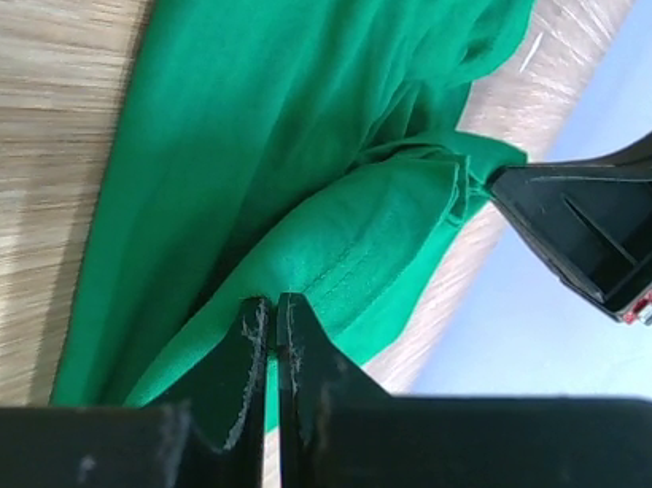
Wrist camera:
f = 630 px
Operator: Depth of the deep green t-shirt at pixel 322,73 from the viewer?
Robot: 7 inches
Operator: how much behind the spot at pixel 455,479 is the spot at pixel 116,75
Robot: 4 inches
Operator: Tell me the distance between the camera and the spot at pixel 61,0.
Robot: 5 inches
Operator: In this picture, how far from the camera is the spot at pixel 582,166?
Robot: 12 inches
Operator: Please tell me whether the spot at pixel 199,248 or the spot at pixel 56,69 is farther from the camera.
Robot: the spot at pixel 199,248
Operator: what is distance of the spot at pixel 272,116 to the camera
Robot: 7 inches
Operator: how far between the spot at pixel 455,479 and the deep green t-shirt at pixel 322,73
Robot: 7 inches
